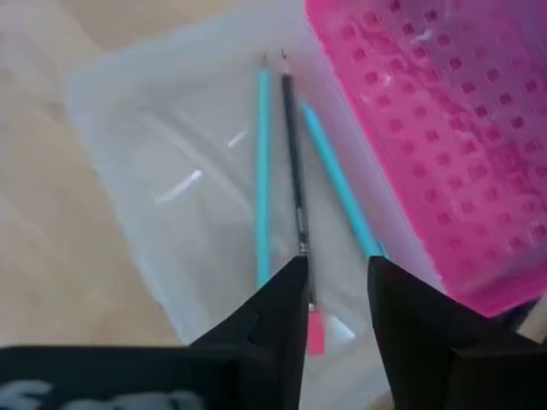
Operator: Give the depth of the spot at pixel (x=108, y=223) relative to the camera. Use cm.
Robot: 21.2 cm.
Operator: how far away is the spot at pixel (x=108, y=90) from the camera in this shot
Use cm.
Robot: Looks like 22.0 cm.
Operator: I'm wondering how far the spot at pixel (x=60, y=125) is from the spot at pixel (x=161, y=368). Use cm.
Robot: I get 21.8 cm.
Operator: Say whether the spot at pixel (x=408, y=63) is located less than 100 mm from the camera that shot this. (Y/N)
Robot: N
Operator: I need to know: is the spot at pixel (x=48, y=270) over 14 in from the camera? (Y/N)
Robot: N
